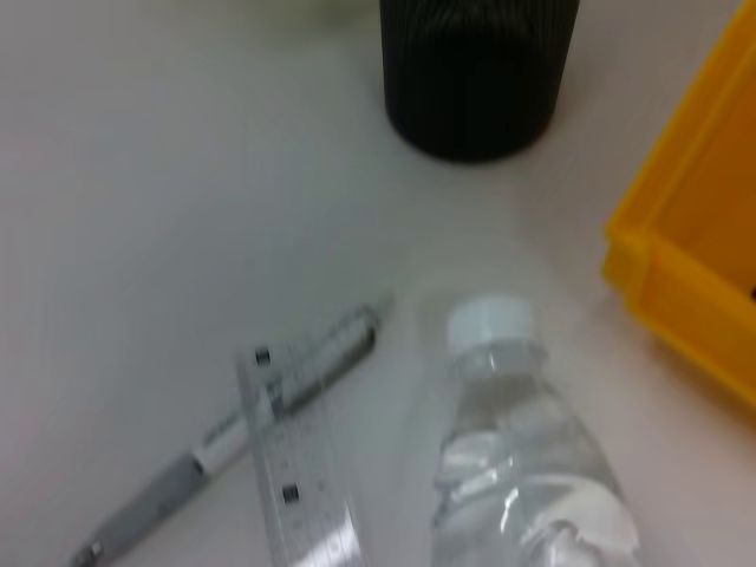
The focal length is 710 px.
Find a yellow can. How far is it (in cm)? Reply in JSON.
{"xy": [697, 236], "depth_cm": 28.5}
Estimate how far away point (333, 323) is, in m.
0.285
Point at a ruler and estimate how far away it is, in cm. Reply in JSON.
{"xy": [297, 484], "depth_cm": 25.2}
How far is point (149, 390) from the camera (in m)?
0.275
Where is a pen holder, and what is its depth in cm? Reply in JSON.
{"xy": [478, 71], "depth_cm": 27.8}
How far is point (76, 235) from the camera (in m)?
0.312
